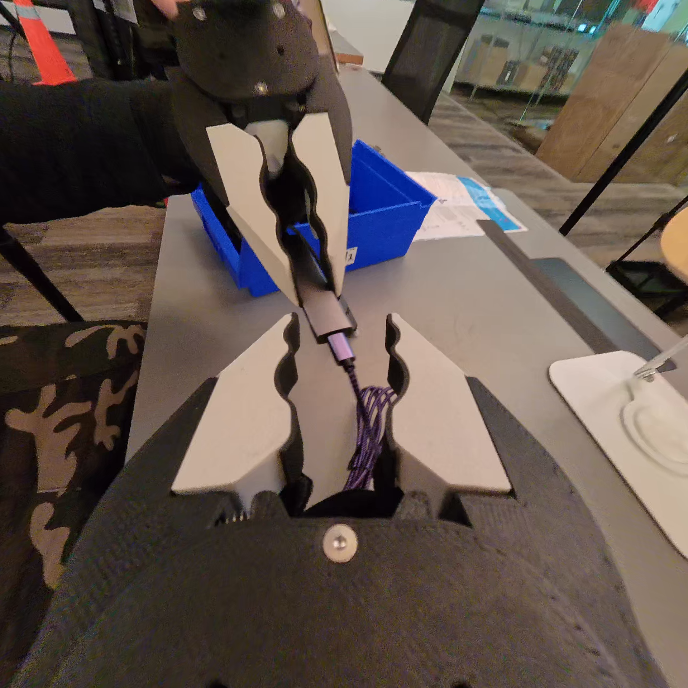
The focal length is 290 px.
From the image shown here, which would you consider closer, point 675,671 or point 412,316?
point 675,671

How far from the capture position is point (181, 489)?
6.2 cm

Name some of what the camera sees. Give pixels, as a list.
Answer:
- purple cable (366, 420)

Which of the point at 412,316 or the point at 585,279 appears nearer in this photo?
the point at 412,316

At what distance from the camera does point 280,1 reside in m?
0.154

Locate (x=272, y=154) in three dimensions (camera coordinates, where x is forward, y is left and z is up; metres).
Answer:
(0.184, 0.046, 0.121)

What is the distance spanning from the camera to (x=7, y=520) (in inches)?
9.11

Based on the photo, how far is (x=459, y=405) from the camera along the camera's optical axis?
0.082m

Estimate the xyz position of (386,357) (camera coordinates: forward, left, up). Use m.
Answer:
(0.358, -0.053, -0.017)

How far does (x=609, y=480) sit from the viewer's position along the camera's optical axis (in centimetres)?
29.8

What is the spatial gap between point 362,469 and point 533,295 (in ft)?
1.338

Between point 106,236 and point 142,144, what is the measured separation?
64.83 inches

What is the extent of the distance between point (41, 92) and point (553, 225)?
269.9cm

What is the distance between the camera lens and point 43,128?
21.4 cm

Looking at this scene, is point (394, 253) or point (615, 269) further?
point (615, 269)

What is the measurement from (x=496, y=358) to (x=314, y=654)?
0.397m

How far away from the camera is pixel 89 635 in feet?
0.133

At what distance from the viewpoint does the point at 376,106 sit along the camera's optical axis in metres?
1.033
